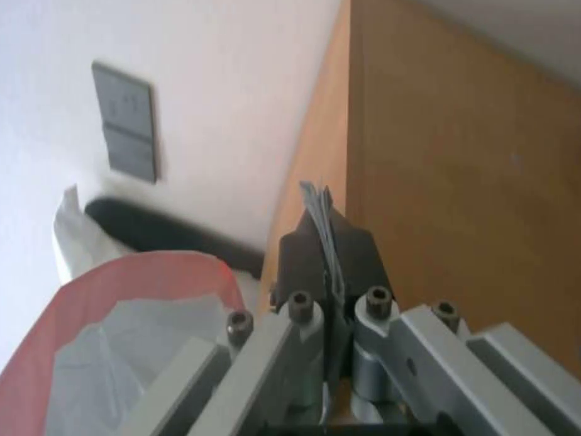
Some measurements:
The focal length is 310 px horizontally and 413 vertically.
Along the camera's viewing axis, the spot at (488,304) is 0.176 metres out.
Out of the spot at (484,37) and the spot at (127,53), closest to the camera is the spot at (484,37).
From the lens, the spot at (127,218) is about 0.658 metres away.
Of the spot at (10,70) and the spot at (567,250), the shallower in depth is the spot at (567,250).
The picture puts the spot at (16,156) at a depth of 0.603 metres.
